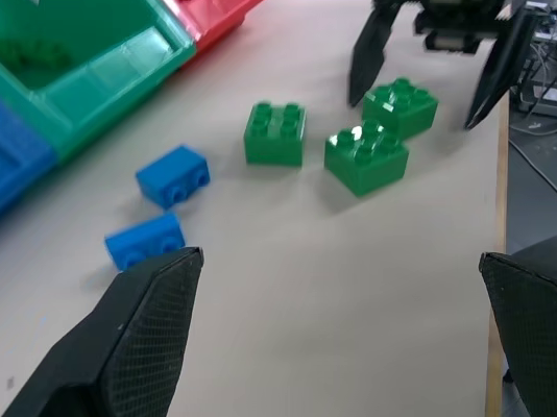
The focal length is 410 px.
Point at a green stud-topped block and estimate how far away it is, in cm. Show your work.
Pixel: (365, 155)
Edge pixels: (332, 171), (400, 141)
Apparent size = sqrt((400 - 332)**2 + (171 - 141)**2) = 74 px
Physical size ~ 3.9 cm
Depth = focal length * physical size / apparent size = 410 * 3.9 / 74 = 21.6 cm
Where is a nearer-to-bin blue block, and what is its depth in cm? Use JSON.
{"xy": [15, 157], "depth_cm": 17.7}
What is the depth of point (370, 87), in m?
0.281
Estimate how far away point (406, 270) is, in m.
0.180
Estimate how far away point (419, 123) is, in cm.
24.6
